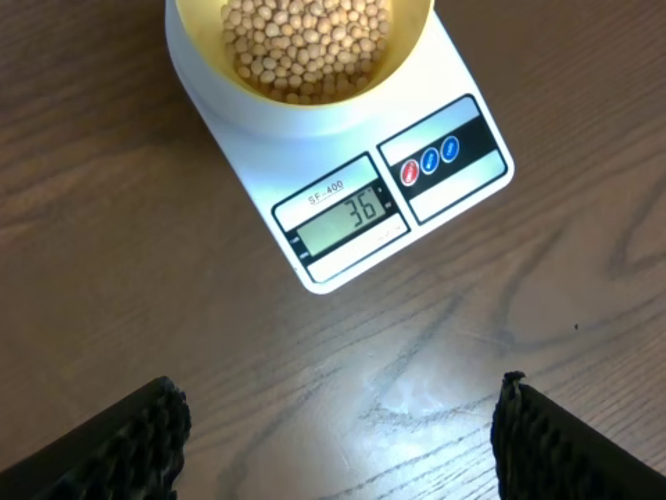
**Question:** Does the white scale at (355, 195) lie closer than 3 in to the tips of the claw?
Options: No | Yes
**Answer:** No

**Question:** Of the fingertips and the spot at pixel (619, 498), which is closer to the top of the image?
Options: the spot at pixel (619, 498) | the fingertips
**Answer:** the fingertips

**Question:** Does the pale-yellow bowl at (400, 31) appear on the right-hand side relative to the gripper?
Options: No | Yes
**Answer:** Yes

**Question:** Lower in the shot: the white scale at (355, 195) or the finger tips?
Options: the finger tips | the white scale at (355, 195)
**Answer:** the finger tips

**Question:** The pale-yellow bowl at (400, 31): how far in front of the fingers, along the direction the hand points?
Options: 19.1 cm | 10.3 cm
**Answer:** 19.1 cm

